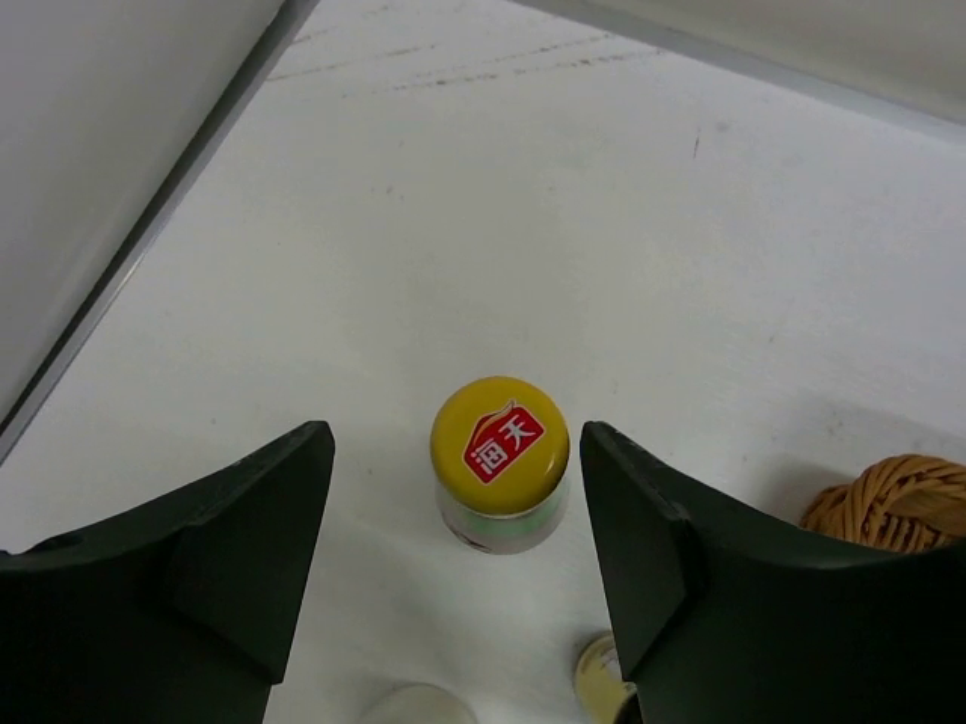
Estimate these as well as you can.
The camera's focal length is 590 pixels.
* **the yellow-capped bottle at [501, 441] lateral position vs fingertips:** 0.5 inches to the right
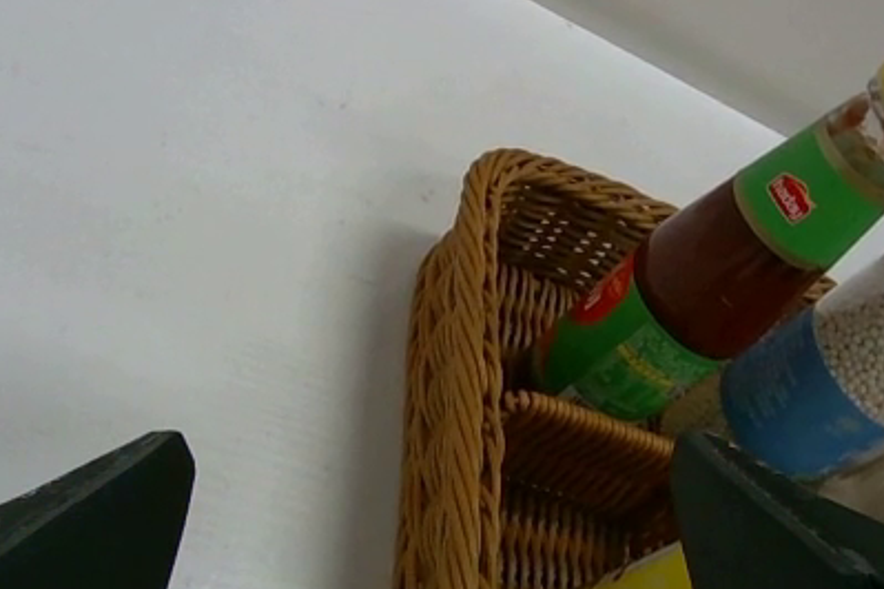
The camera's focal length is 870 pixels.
* **the tray at [530, 492] lateral position vs fingertips:** 1.3 inches to the right
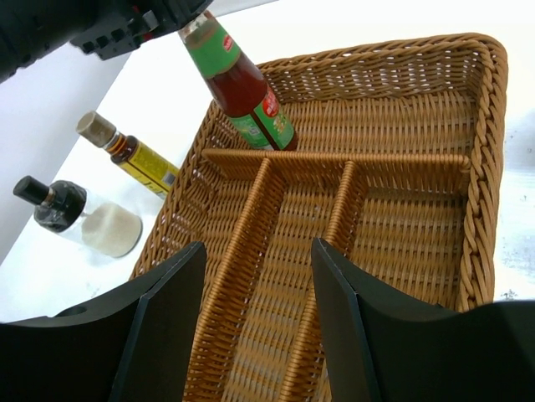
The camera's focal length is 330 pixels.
* **the wicker tray at [393, 175] lateral position vs fingertips:** 4.3 inches to the right
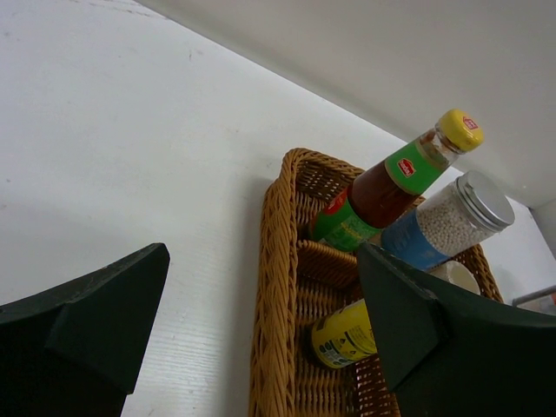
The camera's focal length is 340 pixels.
* **the yellow-labelled bottle at [340, 338] lateral position vs fingertips:** 2.3 inches to the right
